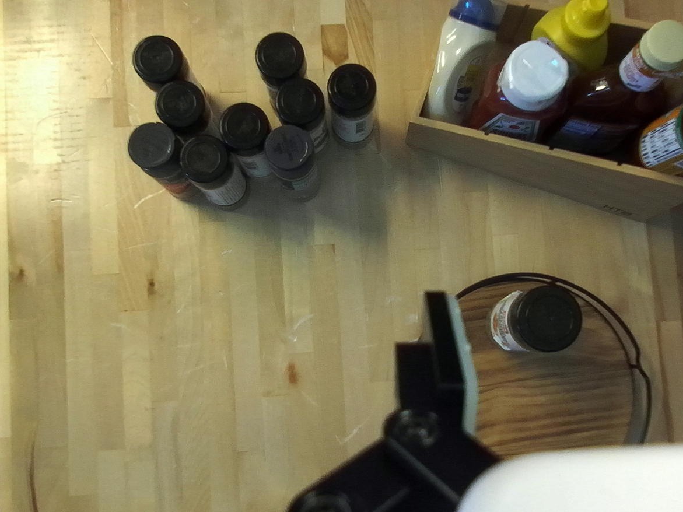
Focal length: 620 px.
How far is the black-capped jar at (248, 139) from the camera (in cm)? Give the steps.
Physical size ≈ 3.8 cm
Edges: (222, 140), (265, 139)
Size in pixels = √((265 − 222)² + (140 − 139)²) = 43 px
Depth = focal length × physical size / size in pixels = 620 × 3.8 / 43 = 54.8 cm
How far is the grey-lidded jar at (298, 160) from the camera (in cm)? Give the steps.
Physical size ≈ 3.8 cm
Edges: (272, 166), (314, 158)
Size in pixels = √((314 − 272)² + (166 − 158)²) = 43 px
Depth = focal length × physical size / size in pixels = 620 × 3.8 / 43 = 54.8 cm
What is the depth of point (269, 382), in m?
0.64
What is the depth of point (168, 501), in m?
0.62
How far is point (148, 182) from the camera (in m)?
0.65
